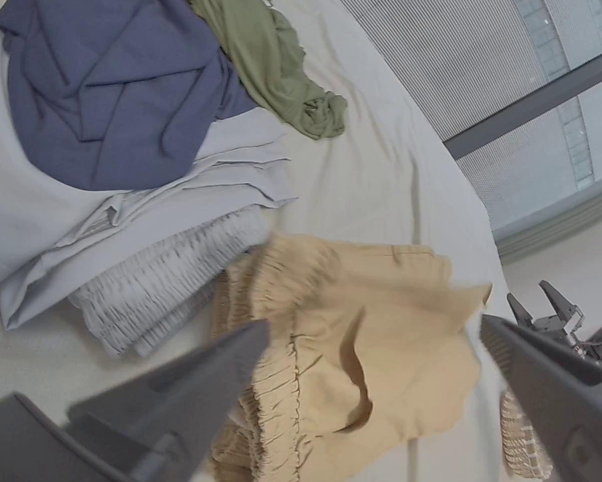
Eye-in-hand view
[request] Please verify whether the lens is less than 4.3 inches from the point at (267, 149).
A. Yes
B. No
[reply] B.
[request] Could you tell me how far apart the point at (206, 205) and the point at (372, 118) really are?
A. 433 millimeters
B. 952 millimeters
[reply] A.
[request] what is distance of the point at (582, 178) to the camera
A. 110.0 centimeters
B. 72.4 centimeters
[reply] A.
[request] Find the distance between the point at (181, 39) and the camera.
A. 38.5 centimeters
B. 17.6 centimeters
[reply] B.
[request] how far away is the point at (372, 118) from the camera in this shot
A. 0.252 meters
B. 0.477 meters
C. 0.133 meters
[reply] B.
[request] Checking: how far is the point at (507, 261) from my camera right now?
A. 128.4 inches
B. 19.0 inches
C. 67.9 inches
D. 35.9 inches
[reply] C.
